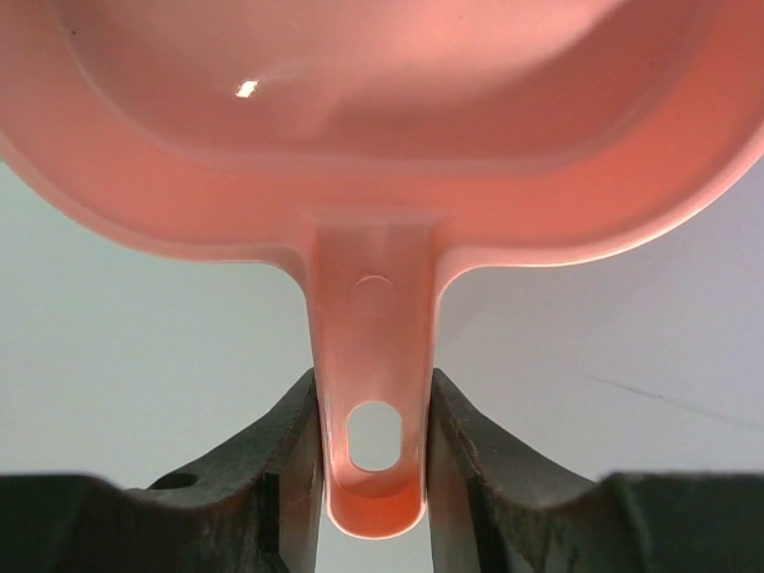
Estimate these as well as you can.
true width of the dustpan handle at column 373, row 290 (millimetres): 24
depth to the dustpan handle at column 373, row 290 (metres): 0.11
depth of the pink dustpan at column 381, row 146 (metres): 0.12
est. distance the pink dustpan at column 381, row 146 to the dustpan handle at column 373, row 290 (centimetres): 4
